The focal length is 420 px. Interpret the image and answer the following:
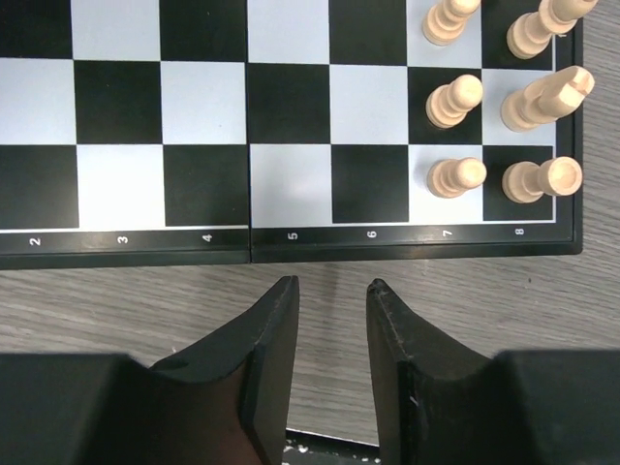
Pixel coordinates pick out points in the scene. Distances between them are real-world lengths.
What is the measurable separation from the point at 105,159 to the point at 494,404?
0.547 ft

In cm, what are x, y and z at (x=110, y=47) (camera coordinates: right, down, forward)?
(-7.5, -7.0, 16.4)

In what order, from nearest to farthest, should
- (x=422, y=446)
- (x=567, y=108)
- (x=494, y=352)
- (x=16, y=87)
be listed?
1. (x=422, y=446)
2. (x=567, y=108)
3. (x=16, y=87)
4. (x=494, y=352)

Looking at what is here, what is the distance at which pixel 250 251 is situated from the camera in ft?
0.556

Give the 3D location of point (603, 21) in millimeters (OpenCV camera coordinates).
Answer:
(138, -99, 187)

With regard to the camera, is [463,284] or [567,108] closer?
[567,108]

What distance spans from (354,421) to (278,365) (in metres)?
0.111

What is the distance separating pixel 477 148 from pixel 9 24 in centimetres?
18.5

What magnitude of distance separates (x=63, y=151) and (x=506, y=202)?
0.581 feet

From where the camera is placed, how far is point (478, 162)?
5.77 inches

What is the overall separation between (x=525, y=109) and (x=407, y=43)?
0.054 m

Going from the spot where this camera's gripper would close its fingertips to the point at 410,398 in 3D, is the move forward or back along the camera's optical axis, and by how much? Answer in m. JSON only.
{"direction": "back", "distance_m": 0.094}

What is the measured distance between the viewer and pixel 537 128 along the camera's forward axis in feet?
0.559

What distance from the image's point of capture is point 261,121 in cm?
16.7

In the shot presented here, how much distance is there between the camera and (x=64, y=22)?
0.535 ft

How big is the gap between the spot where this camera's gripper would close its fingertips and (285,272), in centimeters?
3.8

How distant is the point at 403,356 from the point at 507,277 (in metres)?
0.132

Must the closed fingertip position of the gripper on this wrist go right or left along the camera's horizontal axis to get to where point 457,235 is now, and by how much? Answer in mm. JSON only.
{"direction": "right", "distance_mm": 55}

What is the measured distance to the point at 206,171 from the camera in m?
0.167

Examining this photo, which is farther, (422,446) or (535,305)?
(535,305)

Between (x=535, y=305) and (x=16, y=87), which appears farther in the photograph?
(x=535, y=305)

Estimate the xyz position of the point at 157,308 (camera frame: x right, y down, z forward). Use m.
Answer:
(-0.064, 0.032, 0.181)

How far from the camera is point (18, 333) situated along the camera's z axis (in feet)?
0.588

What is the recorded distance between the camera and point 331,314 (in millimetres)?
184

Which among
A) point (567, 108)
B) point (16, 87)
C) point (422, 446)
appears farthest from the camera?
point (16, 87)

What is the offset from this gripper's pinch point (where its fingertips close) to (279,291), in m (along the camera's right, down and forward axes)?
(-0.016, -0.002, -0.021)

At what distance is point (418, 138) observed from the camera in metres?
0.169
